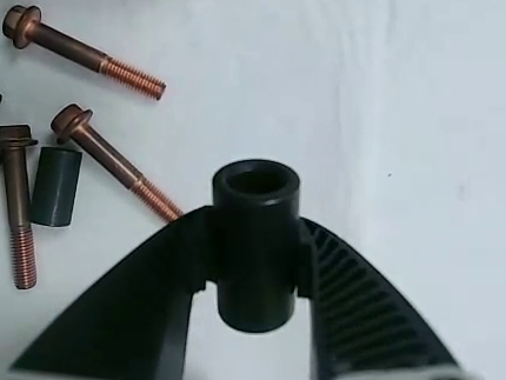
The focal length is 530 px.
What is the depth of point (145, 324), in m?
0.094
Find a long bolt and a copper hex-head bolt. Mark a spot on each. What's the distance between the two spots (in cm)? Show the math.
Long bolt: at (24, 28), depth ≈ 23.2 cm
Copper hex-head bolt: at (11, 138), depth ≈ 22.9 cm
Offset in the image plane ≈ 4.8 cm
Depth offset = 23.2 - 22.9 = 0.3 cm
Distance = √(offset in the image plane² + depth offset²) = √(4.8² + 0.3²) = 4.8 cm
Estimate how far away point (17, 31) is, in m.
0.231
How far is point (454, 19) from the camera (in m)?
0.257
